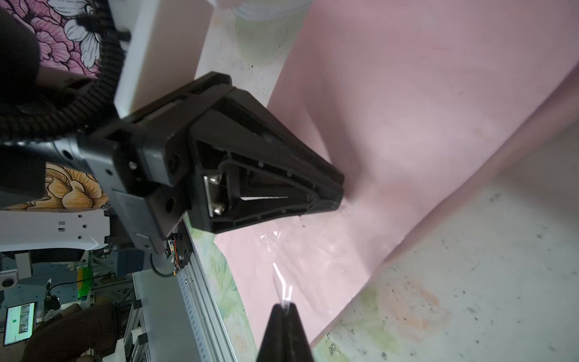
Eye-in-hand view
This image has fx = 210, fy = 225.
Seen from the camera, which is farther off, the paper at (412, 108) or the spot at (486, 305)? The spot at (486, 305).
nearer the camera? the spot at (449, 35) or the spot at (256, 309) The spot at (449, 35).
How far is the spot at (407, 224) from where the picture was taken in cm? 9.8 centimetres.
